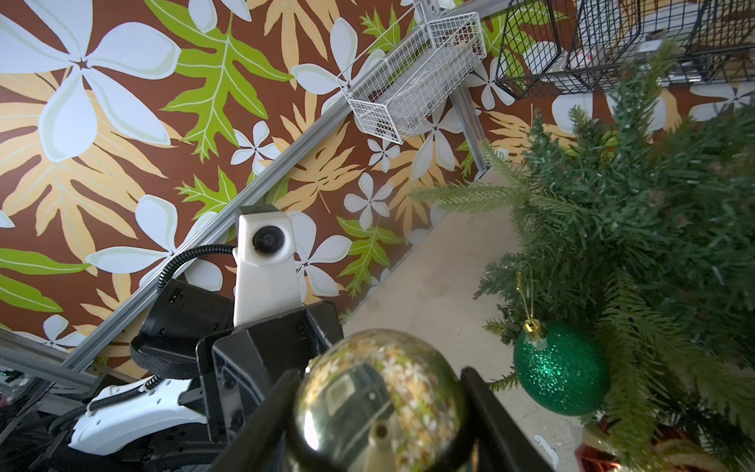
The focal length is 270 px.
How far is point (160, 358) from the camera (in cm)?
22.1
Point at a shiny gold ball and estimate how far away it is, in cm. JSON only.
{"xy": [378, 407], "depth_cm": 6.4}
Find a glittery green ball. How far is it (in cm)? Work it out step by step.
Pixel: (562, 372)
Edge pixels: (540, 404), (580, 332)
Apparent span = sqrt((580 - 540)^2 + (404 - 332)^2) = 82 px
True span ≈ 5.3 cm
Distance from the camera = focal length * true span / apparent span = 270 * 5.3 / 82 = 17.5 cm
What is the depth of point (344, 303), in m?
0.796
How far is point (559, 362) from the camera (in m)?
0.172
